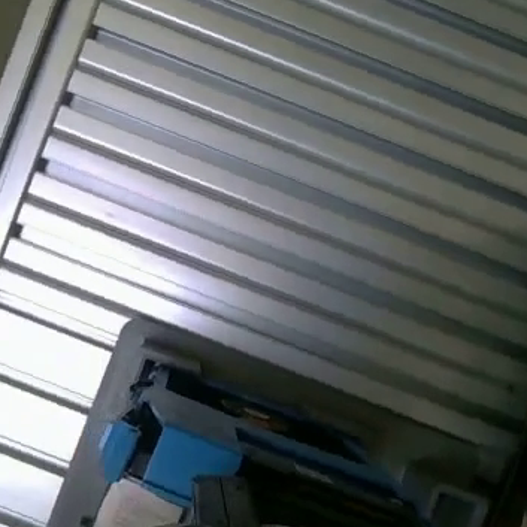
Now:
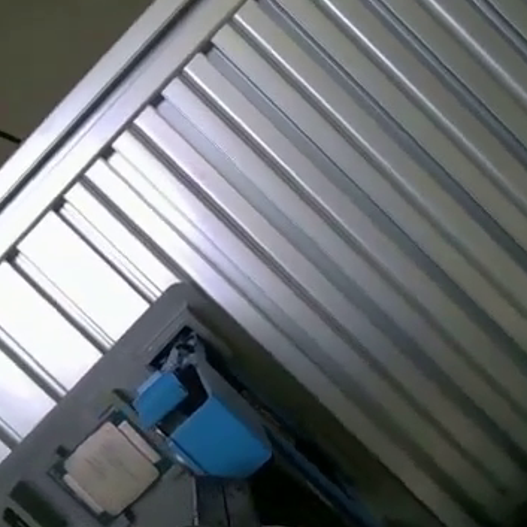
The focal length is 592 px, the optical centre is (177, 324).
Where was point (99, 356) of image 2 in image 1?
[85, 418]
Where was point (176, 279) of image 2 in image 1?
[127, 319]
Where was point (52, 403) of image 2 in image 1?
[60, 479]
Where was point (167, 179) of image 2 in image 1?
[82, 231]
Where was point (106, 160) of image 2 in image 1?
[18, 237]
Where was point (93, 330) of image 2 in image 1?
[71, 397]
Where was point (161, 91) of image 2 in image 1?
[42, 155]
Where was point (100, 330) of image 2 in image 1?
[77, 394]
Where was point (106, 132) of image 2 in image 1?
[8, 211]
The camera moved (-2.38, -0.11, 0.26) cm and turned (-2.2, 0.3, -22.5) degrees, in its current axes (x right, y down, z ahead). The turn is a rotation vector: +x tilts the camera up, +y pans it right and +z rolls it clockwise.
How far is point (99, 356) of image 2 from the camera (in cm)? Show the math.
In image 1: (85, 418)
Lens distortion: small
With the camera's turn undone = (85, 418) rotated by (2.2, -0.3, 22.5) degrees = (58, 353)
Shift in x = 58 - 99 = -41 px
Pixels from centre = 58 - 177 = -119 px
Depth = (focal length · move right - pixels from centre · move ahead) / shift = (592 · (-2.38) - (-119) · 0.26) / (-41) = (-1408.96 - (-30.94)) / (-41) = -1378.02 / (-41) = 33.6 cm
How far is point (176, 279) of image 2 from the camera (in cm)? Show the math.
In image 1: (127, 319)
Lens distortion: small
With the camera's turn undone = (127, 319) rotated by (2.2, -0.3, 22.5) degrees = (134, 277)
Shift in x = 134 - 176 = -42 px
Pixels from centre = 134 - 177 = -43 px
Depth = (focal length · move right - pixels from centre · move ahead) / shift = (592 · (-2.38) - (-43) · 0.26) / (-42) = (-1408.96 - (-11.18)) / (-42) = -1397.78 / (-42) = 33.3 cm
